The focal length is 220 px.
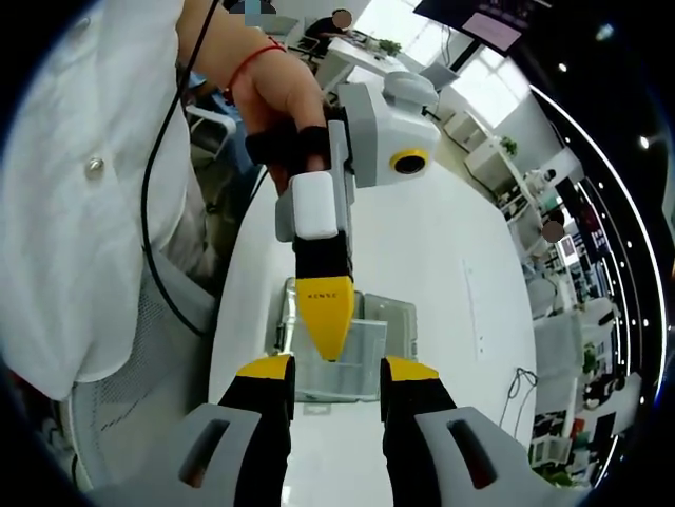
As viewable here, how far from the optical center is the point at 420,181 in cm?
64.1

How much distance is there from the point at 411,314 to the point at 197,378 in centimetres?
34.9

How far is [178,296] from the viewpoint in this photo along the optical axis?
0.618 feet

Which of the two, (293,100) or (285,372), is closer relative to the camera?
(285,372)

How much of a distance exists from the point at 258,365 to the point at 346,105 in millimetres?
146

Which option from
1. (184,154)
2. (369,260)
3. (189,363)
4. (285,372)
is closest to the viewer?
(285,372)

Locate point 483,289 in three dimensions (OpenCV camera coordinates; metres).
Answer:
(0.439, 0.095, 0.567)

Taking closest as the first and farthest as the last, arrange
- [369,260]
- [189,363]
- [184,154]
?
1. [184,154]
2. [189,363]
3. [369,260]

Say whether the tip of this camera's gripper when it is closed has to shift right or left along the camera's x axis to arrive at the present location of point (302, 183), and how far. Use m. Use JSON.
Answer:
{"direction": "left", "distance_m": 0.021}

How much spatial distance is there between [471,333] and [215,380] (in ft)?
1.816

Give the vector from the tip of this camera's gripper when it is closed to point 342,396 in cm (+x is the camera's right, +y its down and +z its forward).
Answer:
(0.1, 12.3, 13.3)

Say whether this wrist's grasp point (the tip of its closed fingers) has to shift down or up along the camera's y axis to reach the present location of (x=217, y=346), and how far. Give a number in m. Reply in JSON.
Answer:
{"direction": "down", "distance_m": 0.054}

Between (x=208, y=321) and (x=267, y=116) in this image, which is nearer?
(x=267, y=116)

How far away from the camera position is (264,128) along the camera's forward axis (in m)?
0.133

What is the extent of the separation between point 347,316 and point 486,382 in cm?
59.0

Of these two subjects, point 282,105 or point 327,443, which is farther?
point 327,443

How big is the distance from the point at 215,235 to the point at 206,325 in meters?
0.906

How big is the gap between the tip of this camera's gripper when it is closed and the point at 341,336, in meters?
0.026

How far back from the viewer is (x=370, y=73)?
0.734 meters

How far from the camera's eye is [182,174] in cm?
16.6

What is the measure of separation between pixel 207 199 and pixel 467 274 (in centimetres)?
121.1

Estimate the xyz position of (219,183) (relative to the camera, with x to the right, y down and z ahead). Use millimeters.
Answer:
(-651, -414, 1056)

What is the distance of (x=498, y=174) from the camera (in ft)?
9.938

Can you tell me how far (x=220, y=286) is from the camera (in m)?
0.292

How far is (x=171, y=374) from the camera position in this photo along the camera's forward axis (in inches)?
6.68

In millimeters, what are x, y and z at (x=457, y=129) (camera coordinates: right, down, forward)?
(2449, -2658, 3554)

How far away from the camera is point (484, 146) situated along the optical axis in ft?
9.480
